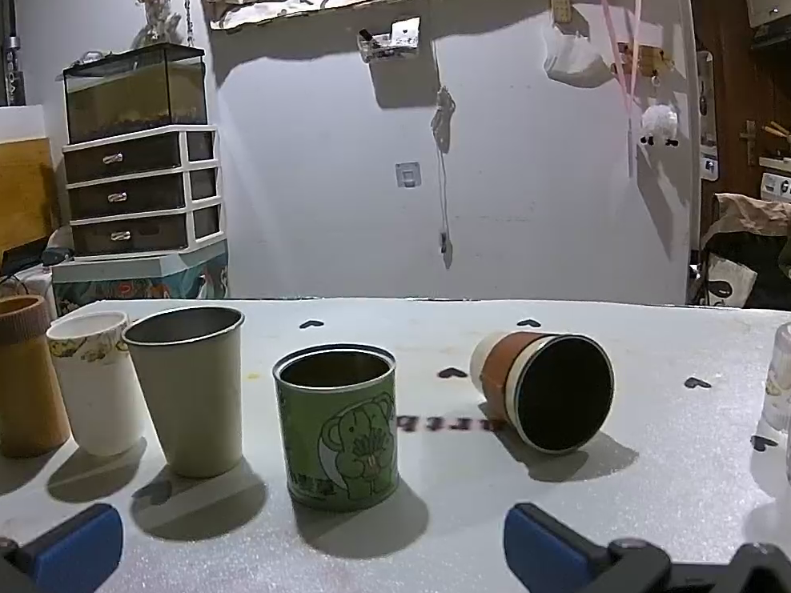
### Please, the length of the green tin at (x=334, y=442)? Tell me briefly.
I'd put the green tin at (x=334, y=442) at 105 millimetres.

### Quick check: width of the green tin at (x=334, y=442)? Tell me briefly.
My estimate is 66 millimetres.

### Checking: how far is the white cup at (x=85, y=342) from the brown-sleeved cup at (x=552, y=385)? Tell me briefly.
Around 318 millimetres, point to point.

### Hey, which is nearer the camera, the green tin at (x=334, y=442) or the white cup at (x=85, y=342)? Tell me briefly.
That's the green tin.

